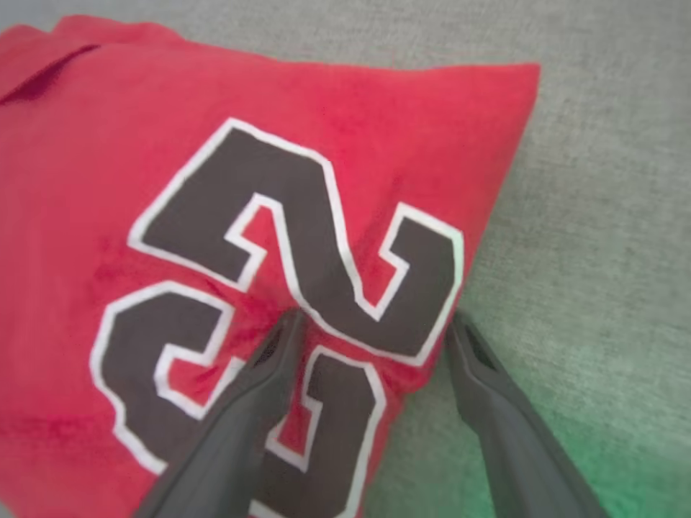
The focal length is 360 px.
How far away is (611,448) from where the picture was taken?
8.3 centimetres

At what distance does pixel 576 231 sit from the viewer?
0.10 meters

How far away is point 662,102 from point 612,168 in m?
0.03

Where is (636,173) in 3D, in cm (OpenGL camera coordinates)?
(8.9, 2.6, -10.3)

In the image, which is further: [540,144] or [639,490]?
[540,144]

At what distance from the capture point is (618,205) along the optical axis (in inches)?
3.96

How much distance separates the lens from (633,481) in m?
0.08

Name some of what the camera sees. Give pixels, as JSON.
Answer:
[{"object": "garment", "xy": [53, 251]}]

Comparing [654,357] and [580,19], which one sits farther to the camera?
[580,19]

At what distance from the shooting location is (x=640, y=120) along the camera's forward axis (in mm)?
108

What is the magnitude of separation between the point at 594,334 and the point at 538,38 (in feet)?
0.37

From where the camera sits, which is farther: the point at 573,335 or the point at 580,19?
the point at 580,19

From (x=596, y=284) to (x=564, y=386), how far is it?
0.098 ft

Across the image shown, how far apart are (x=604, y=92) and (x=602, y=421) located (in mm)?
106

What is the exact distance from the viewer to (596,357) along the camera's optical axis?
3.54 inches

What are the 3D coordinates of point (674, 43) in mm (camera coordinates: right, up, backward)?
(119, 78, -117)

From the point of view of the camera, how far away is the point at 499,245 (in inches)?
4.14

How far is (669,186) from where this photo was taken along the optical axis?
99mm
